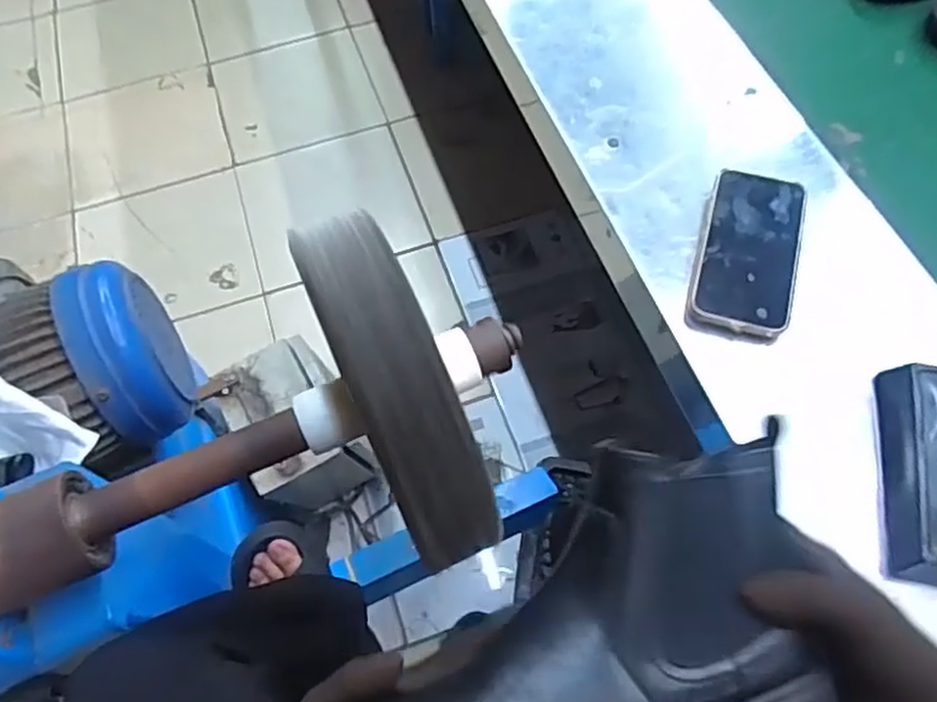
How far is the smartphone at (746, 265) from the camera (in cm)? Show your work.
Edges: (766, 176), (733, 332)
Physical size across the view ≈ 13.8 cm
Apparent size = √((766 - 733)² + (332 - 176)²) = 159 px
Focal length ≈ 690 px
Depth = focal length × physical size / apparent size = 690 × 13.8 / 159 = 59.9 cm
